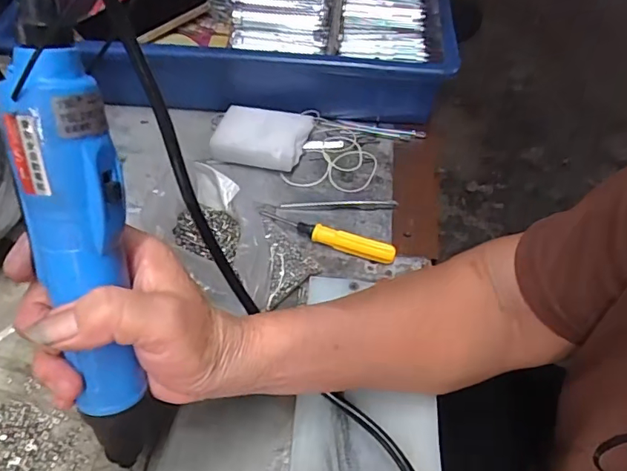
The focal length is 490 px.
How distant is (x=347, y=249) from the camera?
0.396 metres

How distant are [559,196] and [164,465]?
3.923ft

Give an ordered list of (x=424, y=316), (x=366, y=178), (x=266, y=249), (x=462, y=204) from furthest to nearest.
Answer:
1. (x=462, y=204)
2. (x=366, y=178)
3. (x=266, y=249)
4. (x=424, y=316)

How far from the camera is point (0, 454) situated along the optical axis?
0.995 ft

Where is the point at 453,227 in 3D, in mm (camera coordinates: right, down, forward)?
(334, -19, 1152)

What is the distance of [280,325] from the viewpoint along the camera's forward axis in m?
0.266

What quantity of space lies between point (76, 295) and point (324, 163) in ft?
0.950

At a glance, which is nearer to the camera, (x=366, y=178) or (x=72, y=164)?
(x=72, y=164)

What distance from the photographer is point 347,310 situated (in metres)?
0.280

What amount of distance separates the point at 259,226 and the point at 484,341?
190mm

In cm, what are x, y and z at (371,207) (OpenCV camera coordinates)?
(5.1, -2.4, 42.5)

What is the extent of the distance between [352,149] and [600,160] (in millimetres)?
1100

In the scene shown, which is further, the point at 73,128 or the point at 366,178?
the point at 366,178

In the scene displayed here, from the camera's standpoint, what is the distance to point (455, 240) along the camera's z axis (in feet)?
3.703

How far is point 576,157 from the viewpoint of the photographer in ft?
4.172

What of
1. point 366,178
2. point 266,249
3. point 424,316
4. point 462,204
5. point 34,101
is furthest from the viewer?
point 462,204

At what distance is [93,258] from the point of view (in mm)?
205

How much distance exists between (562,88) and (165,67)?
4.060 feet

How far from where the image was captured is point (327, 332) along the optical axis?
0.273m

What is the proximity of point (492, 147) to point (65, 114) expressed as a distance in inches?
47.99

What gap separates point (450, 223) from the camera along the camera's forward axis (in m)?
1.158

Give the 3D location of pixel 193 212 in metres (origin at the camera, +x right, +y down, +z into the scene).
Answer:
(-0.067, -0.013, 0.275)
